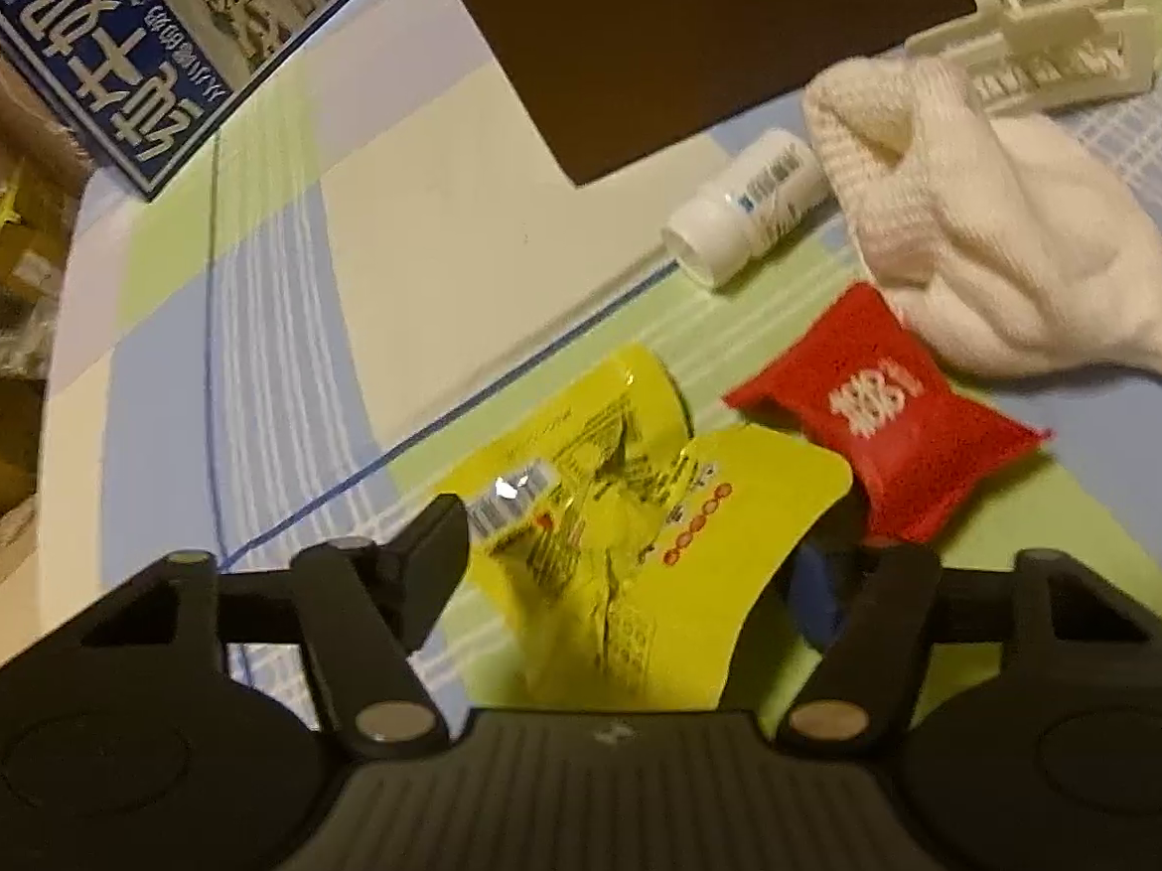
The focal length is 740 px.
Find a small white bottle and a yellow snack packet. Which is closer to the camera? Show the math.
Small white bottle: pixel (740, 213), depth ≈ 20.1 cm
Yellow snack packet: pixel (630, 544), depth ≈ 16.1 cm
Depths: 16.1 < 20.1
Answer: yellow snack packet
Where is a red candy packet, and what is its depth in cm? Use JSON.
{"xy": [867, 392], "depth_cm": 15.1}
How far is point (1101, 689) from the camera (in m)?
0.06
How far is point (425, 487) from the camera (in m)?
0.21
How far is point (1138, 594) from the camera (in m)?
0.12
